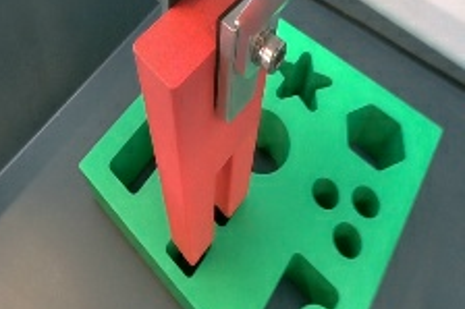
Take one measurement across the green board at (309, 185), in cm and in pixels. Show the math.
True span ≈ 24.3 cm
Edge pixels: (176, 295), (407, 106)
Span in the image = sqrt((407 - 176)^2 + (295 - 106)^2) = 298 px
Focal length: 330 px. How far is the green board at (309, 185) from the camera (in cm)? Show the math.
Distance = focal length * true span / span in the image = 330 * 24.3 / 298 = 26.9 cm
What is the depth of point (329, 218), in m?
0.26
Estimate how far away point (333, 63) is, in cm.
32.1
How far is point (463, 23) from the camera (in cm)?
5.8
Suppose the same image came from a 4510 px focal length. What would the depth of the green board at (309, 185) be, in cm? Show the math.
Distance = focal length * true span / span in the image = 4510 * 24.3 / 298 = 367.8 cm
